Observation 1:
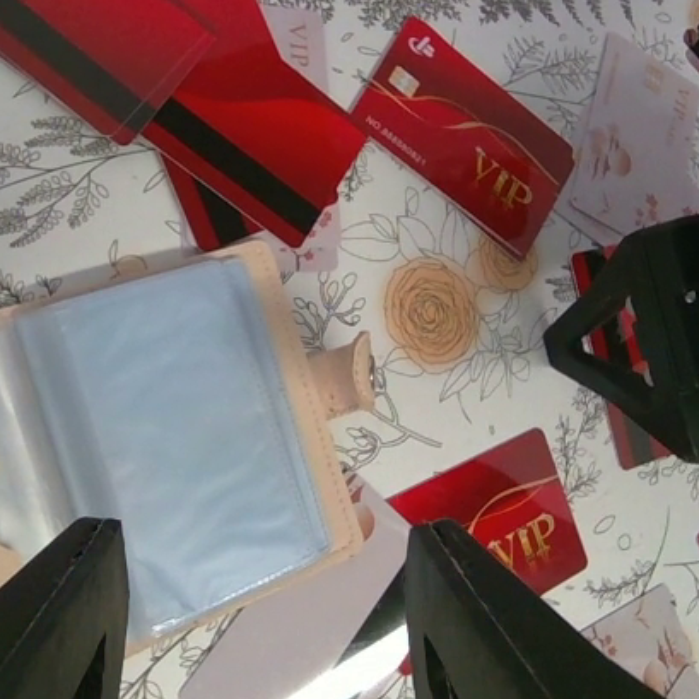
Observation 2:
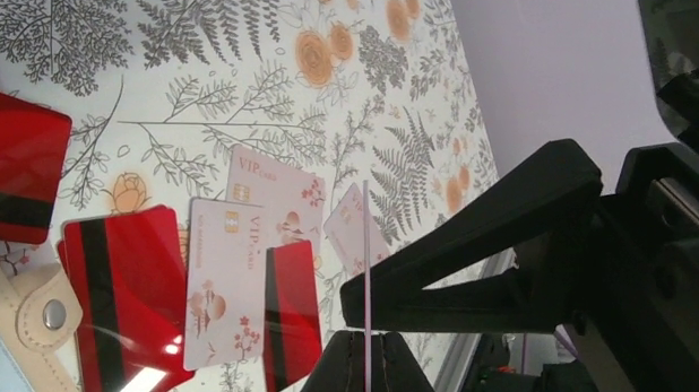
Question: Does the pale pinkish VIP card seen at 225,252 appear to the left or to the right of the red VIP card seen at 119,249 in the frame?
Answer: Right

